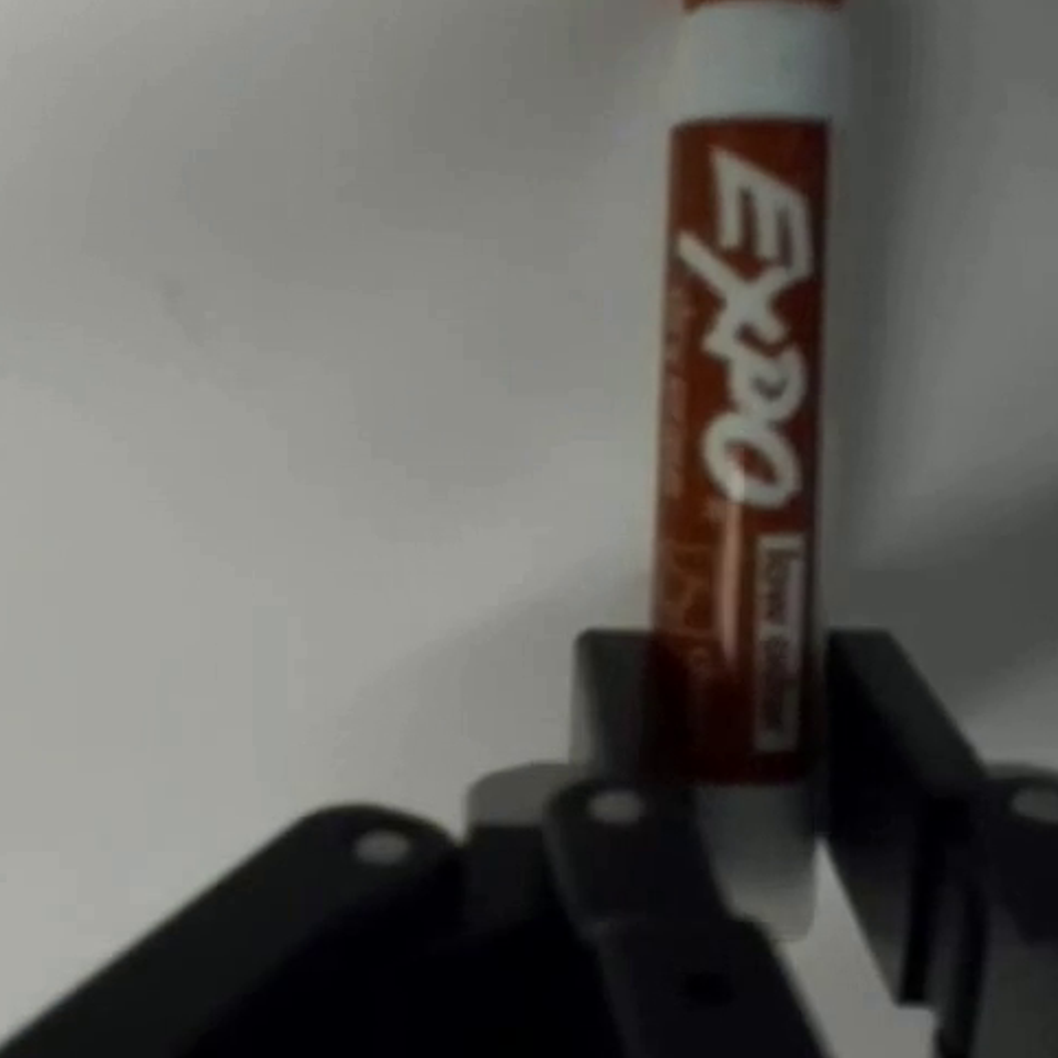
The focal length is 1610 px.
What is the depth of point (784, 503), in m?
0.158
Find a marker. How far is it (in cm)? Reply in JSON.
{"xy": [753, 165], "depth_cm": 15.4}
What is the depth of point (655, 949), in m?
0.101
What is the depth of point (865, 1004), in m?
0.218
